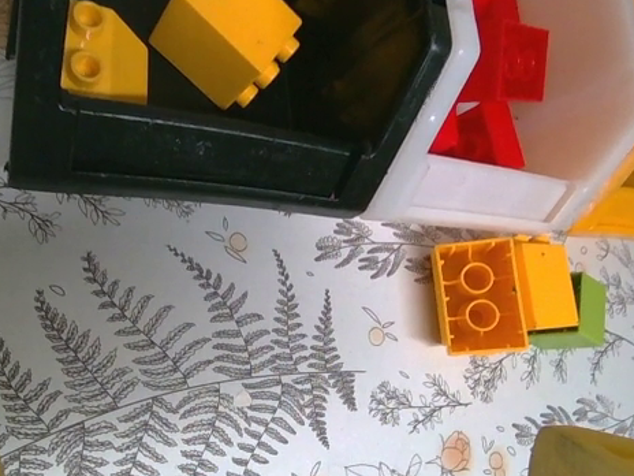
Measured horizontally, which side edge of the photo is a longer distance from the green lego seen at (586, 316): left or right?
left

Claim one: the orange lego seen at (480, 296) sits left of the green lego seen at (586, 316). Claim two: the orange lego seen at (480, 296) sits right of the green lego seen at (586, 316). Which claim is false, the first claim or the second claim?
the second claim

